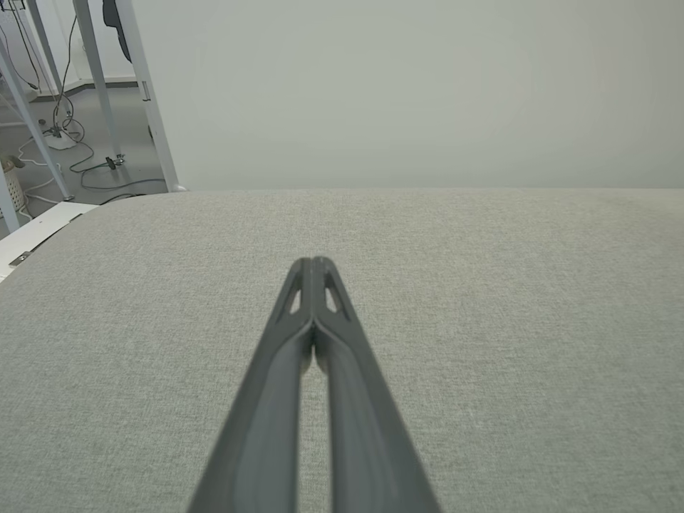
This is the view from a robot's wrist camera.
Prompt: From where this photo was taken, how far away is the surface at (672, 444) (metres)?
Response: Approximately 0.216 meters.

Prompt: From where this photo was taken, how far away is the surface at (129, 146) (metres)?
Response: Approximately 1.597 meters.

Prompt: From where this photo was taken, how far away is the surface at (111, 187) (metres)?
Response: Approximately 1.269 meters.

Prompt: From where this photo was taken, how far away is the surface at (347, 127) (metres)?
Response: Approximately 0.641 meters.

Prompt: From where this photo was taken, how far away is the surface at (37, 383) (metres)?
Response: Approximately 0.223 meters.

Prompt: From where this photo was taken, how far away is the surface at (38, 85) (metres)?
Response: Approximately 2.026 meters.

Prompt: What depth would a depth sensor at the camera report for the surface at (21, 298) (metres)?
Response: Approximately 0.293 meters.

